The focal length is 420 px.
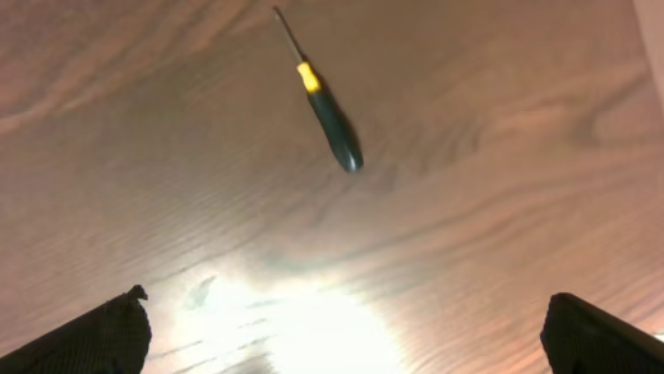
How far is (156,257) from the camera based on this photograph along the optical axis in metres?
0.372

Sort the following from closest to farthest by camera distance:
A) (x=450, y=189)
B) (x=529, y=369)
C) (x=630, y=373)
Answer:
(x=630, y=373)
(x=450, y=189)
(x=529, y=369)

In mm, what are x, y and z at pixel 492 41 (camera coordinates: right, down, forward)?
(143, -130, 362)

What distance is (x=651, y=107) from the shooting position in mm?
386

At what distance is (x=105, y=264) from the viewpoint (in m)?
0.369

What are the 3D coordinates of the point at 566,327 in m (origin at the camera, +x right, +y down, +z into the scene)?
(0.049, 0.029, 0.086)

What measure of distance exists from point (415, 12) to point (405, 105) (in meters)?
0.080

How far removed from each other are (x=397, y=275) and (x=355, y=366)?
0.332 ft

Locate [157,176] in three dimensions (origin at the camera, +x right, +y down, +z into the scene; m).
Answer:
(-0.149, -0.009, 0.359)

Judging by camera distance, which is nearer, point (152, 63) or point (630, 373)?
point (630, 373)

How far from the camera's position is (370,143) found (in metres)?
0.369

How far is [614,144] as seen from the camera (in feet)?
1.279

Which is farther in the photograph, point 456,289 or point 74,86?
point 456,289

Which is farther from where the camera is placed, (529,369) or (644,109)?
(529,369)

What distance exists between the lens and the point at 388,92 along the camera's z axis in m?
0.362

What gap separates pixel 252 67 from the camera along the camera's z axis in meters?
0.349

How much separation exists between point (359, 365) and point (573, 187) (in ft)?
0.890

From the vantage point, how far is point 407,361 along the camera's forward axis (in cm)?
41.2

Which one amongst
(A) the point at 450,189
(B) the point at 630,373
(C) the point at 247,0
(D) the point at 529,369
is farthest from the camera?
(D) the point at 529,369

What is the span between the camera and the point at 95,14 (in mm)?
331

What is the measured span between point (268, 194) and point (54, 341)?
30.1cm

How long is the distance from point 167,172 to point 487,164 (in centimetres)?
28.6

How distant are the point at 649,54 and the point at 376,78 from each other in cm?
26.3
